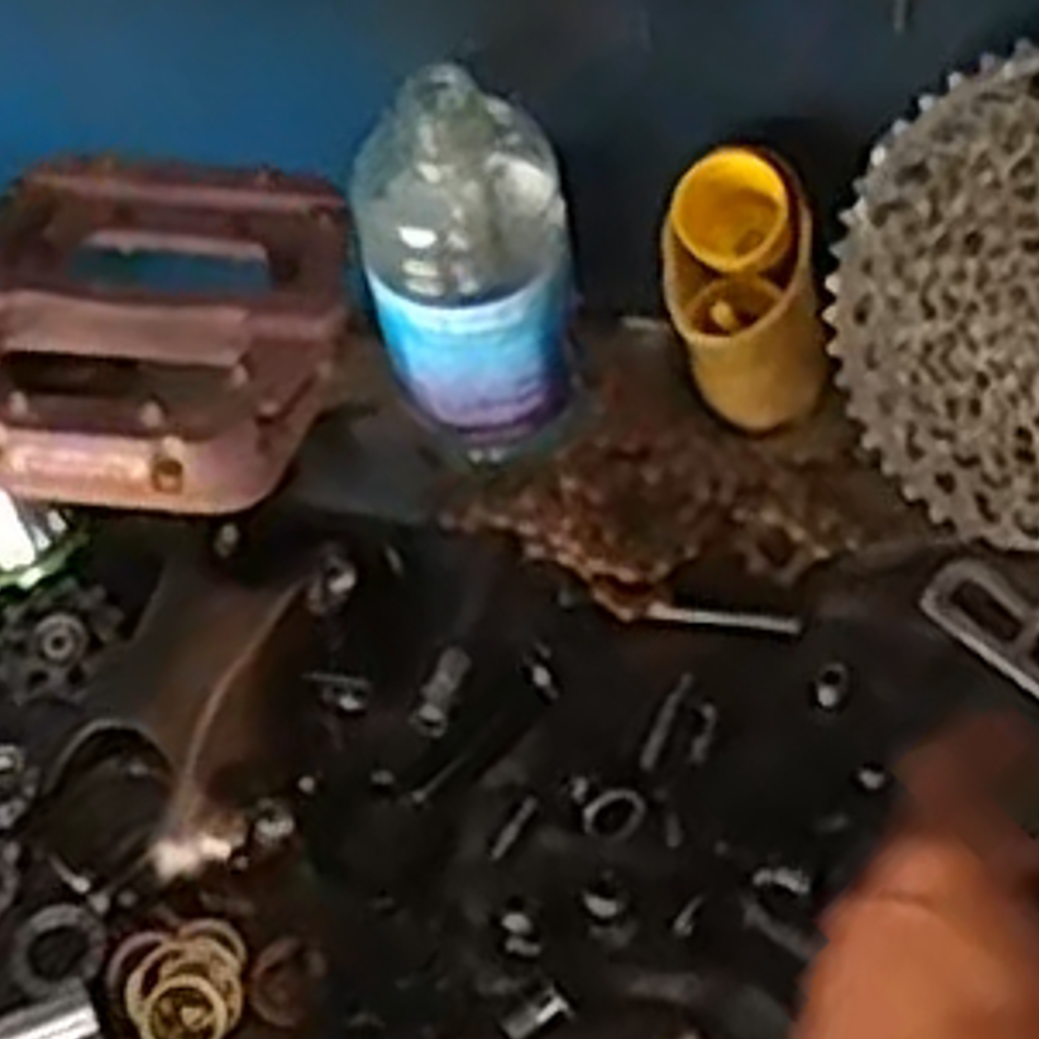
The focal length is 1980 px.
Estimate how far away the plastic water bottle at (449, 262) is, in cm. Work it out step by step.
Opposite edges: (428, 65), (507, 458)
Actual span: about 14.7 cm
Apparent span = sqrt((507 - 428)^2 + (458 - 65)^2) = 401 px
Distance from the camera = focal length * actual span / apparent span = 1980 * 14.7 / 401 = 72.6 cm
